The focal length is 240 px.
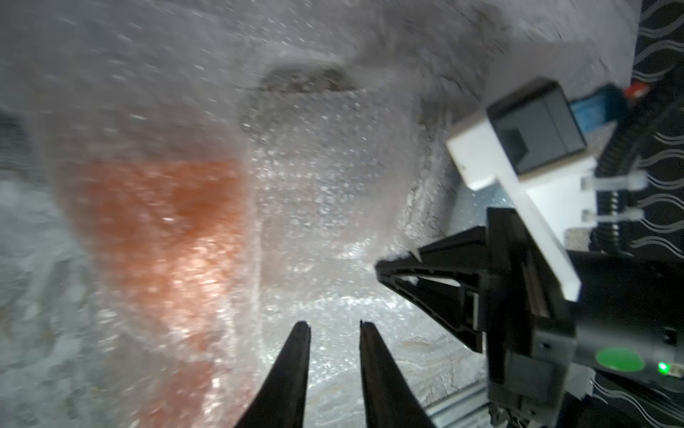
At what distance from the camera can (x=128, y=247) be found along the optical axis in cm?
18.2

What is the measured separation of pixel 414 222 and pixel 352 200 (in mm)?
89

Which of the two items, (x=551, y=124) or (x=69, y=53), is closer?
(x=551, y=124)

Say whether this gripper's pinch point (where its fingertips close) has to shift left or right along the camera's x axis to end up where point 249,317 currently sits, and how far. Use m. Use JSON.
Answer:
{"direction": "left", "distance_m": 0.082}

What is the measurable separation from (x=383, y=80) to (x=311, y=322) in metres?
0.248

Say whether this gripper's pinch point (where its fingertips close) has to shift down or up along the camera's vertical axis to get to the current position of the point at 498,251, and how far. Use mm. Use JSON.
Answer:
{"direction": "up", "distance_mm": 24}

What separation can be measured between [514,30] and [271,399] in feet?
1.482

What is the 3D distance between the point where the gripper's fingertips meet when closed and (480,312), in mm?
97

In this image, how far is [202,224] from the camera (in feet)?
0.653

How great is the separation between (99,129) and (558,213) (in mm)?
284

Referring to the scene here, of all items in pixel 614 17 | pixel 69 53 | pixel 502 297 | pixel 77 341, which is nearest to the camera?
pixel 502 297

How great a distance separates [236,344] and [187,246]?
9.6cm

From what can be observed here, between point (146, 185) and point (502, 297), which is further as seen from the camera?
point (146, 185)

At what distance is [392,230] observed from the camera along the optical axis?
27.7cm

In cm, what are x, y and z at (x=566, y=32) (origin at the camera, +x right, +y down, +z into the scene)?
(35.7, -25.0, 37.0)

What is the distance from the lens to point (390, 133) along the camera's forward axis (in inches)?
10.33

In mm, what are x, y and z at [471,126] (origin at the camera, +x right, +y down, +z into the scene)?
(66, -36, 118)

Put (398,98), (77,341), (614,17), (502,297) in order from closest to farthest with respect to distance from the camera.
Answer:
(502,297)
(77,341)
(398,98)
(614,17)

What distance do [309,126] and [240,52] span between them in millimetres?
77

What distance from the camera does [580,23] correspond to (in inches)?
15.04

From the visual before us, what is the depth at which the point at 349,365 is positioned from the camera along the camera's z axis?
274 millimetres

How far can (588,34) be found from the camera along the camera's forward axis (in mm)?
396

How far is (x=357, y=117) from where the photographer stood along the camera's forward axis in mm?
244

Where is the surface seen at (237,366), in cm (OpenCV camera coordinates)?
(-9.3, 14.2, 22.4)

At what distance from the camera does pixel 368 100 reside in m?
0.247

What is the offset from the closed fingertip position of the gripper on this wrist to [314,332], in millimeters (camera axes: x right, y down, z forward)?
(-24, 75, 156)

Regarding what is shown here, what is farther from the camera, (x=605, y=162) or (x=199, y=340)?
(x=199, y=340)
